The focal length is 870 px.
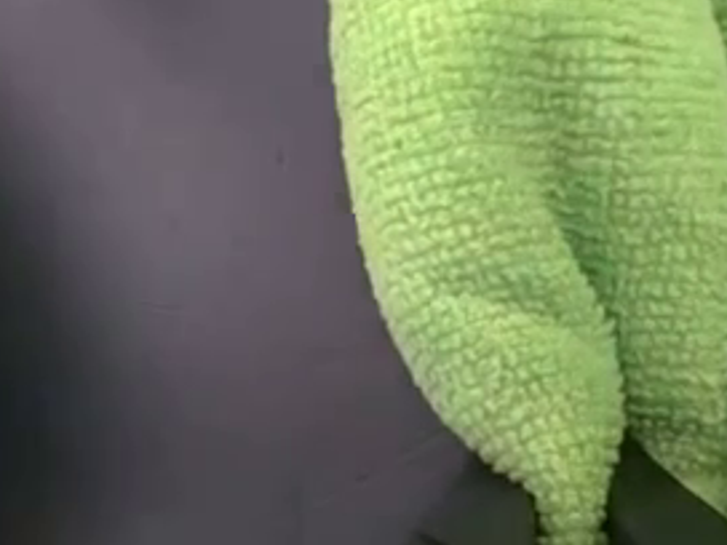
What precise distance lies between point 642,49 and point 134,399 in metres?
0.109

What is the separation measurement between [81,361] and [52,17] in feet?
0.263

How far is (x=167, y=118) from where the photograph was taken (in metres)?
0.173

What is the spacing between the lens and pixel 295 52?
157 millimetres

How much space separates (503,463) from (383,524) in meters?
0.043

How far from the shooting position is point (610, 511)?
0.081 m

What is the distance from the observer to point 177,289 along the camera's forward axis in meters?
0.161

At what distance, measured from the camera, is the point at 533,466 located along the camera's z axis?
0.279 feet

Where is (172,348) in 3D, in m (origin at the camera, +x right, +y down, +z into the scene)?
(-0.033, 0.014, 0.159)

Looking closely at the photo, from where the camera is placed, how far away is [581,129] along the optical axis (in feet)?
0.317

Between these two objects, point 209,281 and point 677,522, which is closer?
point 677,522

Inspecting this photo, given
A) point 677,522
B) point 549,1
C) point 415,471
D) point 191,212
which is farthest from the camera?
point 191,212

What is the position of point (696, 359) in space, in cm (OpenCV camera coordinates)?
(3.9, 1.0, 9.6)

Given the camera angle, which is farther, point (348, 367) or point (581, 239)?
point (348, 367)

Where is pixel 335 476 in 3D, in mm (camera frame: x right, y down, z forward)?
(-4, 31, 132)

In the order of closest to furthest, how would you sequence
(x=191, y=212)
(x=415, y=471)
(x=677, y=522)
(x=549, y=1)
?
(x=677, y=522) → (x=549, y=1) → (x=415, y=471) → (x=191, y=212)

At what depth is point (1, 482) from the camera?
0.588 ft

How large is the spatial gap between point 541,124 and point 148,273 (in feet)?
0.307

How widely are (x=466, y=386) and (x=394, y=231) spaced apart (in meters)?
0.019

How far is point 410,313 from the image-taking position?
9.6cm

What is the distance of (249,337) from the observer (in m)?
0.149

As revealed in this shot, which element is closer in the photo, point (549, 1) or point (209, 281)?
point (549, 1)

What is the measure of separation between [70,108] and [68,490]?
7.9cm
